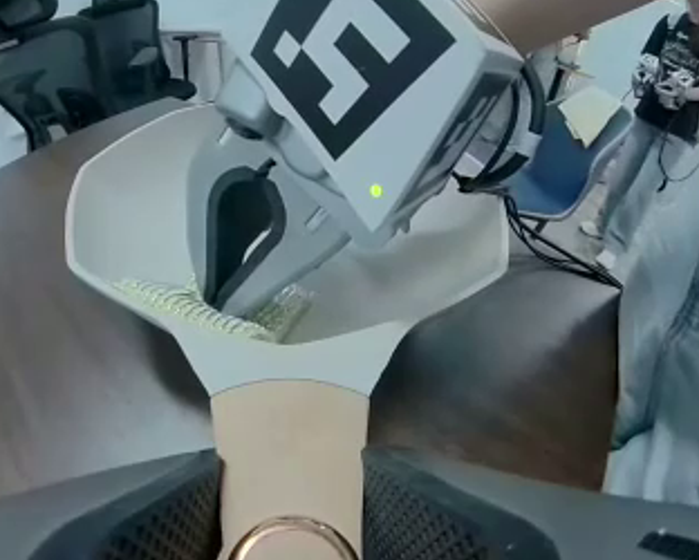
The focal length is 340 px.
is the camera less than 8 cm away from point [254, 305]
Nope.

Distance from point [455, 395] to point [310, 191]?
approx 166 mm

